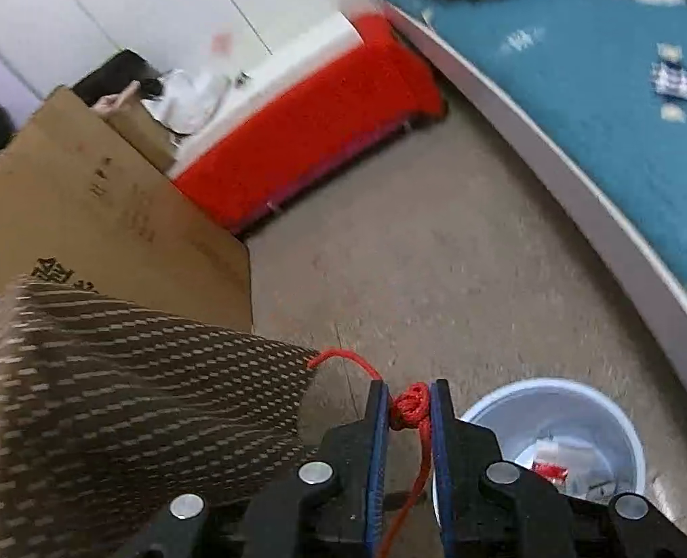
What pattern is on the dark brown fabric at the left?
It has rows of short, pale dashes.
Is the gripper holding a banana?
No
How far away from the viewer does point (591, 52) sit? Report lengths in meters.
0.439m
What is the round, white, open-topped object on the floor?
A bin
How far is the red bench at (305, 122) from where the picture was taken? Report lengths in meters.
1.110m
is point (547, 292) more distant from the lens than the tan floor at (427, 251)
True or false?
false
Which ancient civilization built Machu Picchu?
The Inca
